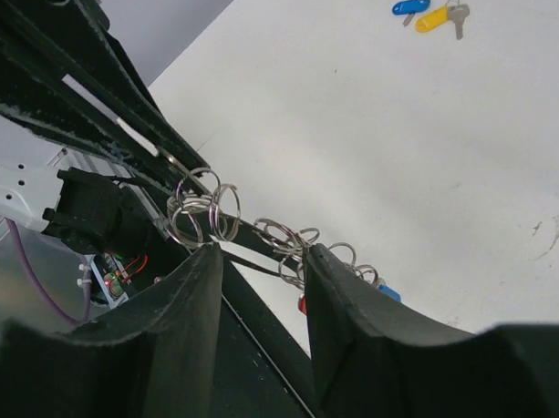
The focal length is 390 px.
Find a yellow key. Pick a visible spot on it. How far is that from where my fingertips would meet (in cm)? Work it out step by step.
Where the fingertips would meet: pixel (262, 249), depth ≈ 14.9 cm
Yellow key: pixel (435, 17), depth ≈ 49.5 cm
Ahead = object depth - fingertip depth = 49.5 - 14.9 = 34.6 cm
Right of the fingertips ≈ 21.6 cm
Down from the fingertips ≈ -25.3 cm
Distance = √(ahead² + right² + down²) = √(34.6² + 21.6² + (-25.3)²) = 48.0 cm
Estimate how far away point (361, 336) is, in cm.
6.5
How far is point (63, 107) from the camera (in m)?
0.129
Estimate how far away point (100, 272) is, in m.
0.558
